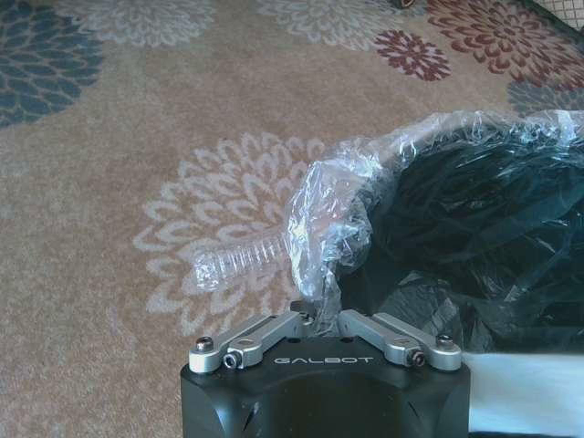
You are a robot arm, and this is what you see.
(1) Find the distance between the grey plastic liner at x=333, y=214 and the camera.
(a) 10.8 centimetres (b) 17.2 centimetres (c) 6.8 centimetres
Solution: (b)
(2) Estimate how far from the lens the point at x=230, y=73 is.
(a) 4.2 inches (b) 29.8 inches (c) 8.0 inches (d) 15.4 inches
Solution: (b)
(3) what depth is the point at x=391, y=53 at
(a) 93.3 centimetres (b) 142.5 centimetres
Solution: (a)
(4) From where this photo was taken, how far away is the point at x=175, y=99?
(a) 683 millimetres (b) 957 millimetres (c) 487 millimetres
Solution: (a)
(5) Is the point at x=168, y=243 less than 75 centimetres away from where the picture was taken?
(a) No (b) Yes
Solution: (b)
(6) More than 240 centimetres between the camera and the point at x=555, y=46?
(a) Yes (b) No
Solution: (b)
